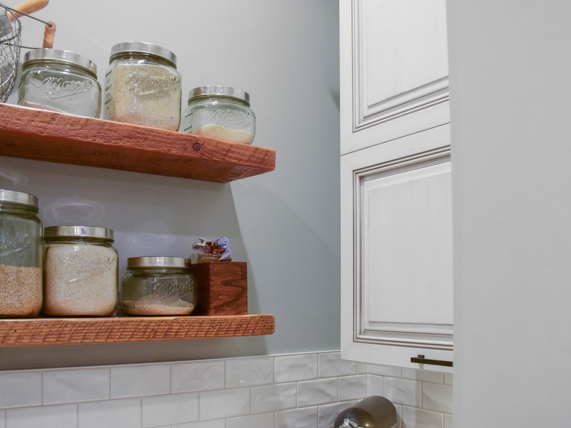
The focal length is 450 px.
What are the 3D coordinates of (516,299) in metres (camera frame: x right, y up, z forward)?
(0.12, -0.04, 0.23)

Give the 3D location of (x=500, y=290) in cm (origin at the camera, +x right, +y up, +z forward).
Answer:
(11, -4, 24)

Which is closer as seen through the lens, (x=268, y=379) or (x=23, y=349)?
(x=23, y=349)

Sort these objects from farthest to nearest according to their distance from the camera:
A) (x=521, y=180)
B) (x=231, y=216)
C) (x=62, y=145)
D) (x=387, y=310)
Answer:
(x=231, y=216) → (x=387, y=310) → (x=62, y=145) → (x=521, y=180)

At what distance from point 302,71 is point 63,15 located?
752 millimetres

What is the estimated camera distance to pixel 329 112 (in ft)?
5.29

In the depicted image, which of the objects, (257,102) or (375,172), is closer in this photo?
(375,172)

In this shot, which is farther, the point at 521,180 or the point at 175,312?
the point at 175,312

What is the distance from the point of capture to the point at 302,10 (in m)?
1.58

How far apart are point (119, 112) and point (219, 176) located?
0.35m

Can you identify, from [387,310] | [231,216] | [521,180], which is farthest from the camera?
[231,216]

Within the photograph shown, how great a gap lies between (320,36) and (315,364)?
1134 millimetres

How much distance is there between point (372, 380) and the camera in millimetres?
1580

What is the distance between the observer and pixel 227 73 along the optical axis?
138cm

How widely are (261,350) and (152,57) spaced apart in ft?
2.87

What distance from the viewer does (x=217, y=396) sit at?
4.16ft

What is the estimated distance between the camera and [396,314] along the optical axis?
109 centimetres

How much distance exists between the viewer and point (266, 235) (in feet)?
4.64

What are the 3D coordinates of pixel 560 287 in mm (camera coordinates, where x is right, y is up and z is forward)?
(131, -35, 216)

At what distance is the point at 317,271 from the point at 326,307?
0.13 metres

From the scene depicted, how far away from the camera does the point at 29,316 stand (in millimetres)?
856

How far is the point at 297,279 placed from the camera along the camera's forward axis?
1465mm

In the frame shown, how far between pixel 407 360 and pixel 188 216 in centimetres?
68
